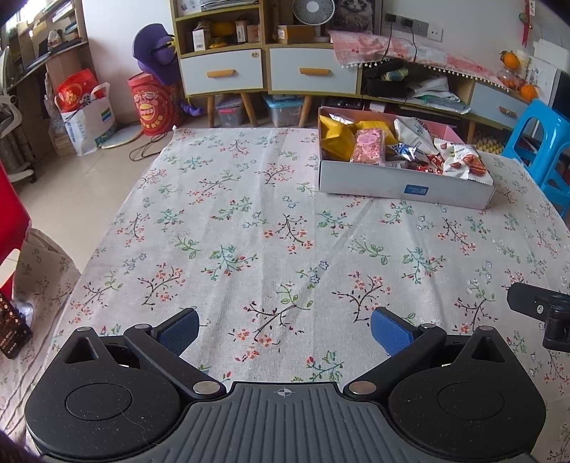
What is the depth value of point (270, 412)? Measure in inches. 2.0
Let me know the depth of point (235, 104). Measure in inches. 43.4
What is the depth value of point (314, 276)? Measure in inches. 9.9
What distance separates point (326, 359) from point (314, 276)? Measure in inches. 3.2
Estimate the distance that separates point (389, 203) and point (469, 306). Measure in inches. 6.3
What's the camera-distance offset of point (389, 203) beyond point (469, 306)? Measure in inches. 4.0
